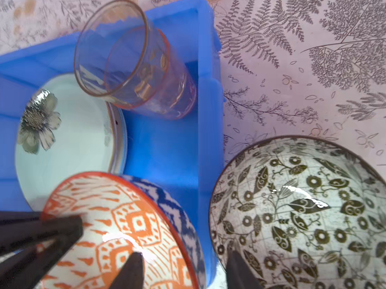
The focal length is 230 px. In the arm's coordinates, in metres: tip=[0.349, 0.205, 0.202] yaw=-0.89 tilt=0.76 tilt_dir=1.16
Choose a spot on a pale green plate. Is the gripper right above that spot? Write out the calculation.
Pale green plate: pixel (73, 145)
Going straight down, the gripper lands at: (191, 258)
Gap right in the image ≈ -0.243 m
Gap up in the image ≈ 0.083 m
Image right, in the arm's axes = (cos(yaw), sin(yaw)) = (cos(-0.89), sin(-0.89)) = (0.629, -0.777)
Image up, in the arm's axes = (-sin(yaw), cos(yaw)) = (0.777, 0.629)
Move = gap right · image right + gap up · image up = -0.243 · (0.629, -0.777) + 0.083 · (0.777, 0.629) = (-0.088, 0.241) m
Target = tip + move = (0.349, 0.205) + (-0.088, 0.241) = (0.261, 0.446) m
Distance to move = √((-0.088)² + 0.241²) = 0.257 m
Lined up (within 0.02 m)? 0.257 ≥ 0.02, so no
